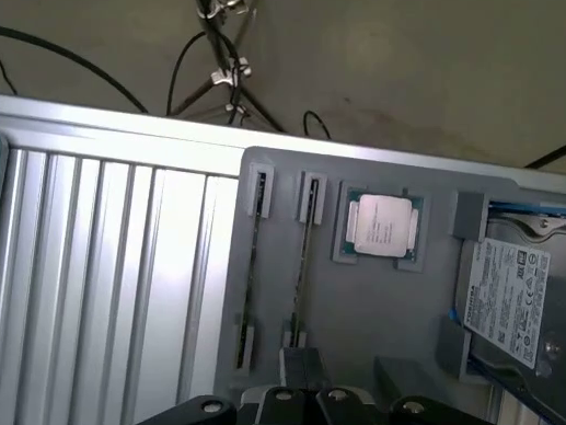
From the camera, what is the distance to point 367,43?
1.177 metres

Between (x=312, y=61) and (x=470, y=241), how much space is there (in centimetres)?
96.3

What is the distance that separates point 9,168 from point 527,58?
4.360ft

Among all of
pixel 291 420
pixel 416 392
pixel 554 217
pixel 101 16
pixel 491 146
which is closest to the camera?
pixel 291 420

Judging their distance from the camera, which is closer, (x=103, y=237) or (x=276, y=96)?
(x=103, y=237)

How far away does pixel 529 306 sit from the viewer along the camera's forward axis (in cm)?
23.7

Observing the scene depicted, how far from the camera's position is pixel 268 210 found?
0.292 m

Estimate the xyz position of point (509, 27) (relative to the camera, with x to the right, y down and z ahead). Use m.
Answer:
(0.634, -0.518, 1.207)

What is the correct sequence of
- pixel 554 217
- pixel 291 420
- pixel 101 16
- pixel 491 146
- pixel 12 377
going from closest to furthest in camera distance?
pixel 291 420
pixel 554 217
pixel 12 377
pixel 101 16
pixel 491 146

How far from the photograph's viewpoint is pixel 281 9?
115.3cm

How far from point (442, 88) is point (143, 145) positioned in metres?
1.080

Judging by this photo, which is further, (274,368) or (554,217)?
(274,368)

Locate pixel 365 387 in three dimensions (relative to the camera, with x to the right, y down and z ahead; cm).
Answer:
(6.0, 12.9, 32.3)

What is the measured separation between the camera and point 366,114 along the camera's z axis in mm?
1185

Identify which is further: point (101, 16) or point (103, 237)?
point (101, 16)

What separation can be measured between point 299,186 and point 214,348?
0.453ft

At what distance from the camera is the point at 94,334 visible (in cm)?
32.0

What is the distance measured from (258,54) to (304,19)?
16.0cm

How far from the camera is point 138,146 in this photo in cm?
31.4

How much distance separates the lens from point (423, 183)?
0.319 metres

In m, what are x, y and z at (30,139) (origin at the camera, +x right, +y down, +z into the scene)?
(-0.187, -0.054, 0.307)

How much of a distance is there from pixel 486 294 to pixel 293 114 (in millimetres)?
948

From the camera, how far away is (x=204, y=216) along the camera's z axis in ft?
1.062
